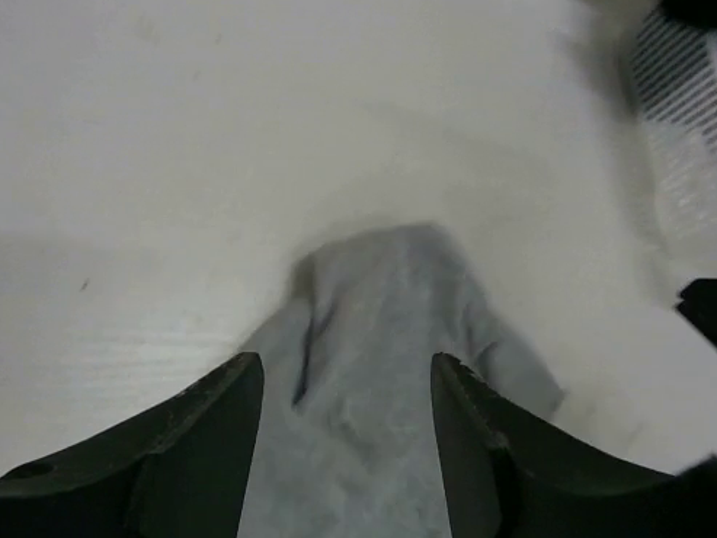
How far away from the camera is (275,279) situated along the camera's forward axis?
317mm

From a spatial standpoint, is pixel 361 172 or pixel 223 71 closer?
pixel 223 71

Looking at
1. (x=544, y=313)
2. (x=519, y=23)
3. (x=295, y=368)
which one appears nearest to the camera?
(x=295, y=368)

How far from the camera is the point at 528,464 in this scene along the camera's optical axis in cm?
7.2

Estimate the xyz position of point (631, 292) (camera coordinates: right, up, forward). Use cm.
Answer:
(25.2, -2.2, 51.8)

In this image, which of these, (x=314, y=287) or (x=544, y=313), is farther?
(x=544, y=313)

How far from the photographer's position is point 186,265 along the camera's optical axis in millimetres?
291

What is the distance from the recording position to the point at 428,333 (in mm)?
341

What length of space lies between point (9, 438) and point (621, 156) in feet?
1.898

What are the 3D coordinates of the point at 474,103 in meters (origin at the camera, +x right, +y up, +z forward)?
(0.096, 0.135, 0.472)

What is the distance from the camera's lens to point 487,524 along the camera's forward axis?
3.15 inches

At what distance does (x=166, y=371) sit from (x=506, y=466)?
0.226 m

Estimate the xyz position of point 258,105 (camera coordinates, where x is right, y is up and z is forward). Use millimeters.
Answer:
(-60, 98, 348)

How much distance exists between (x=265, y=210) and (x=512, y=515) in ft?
0.914

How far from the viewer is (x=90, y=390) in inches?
9.72

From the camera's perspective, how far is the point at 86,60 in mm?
297

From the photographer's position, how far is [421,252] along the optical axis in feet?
1.109

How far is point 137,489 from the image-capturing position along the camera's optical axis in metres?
0.069

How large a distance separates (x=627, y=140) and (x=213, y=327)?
508 millimetres

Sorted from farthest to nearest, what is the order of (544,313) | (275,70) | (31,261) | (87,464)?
(544,313) > (275,70) > (31,261) > (87,464)

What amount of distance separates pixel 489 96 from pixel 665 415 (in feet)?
1.041

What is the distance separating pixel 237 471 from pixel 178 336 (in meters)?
0.169

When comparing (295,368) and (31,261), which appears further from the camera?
(295,368)
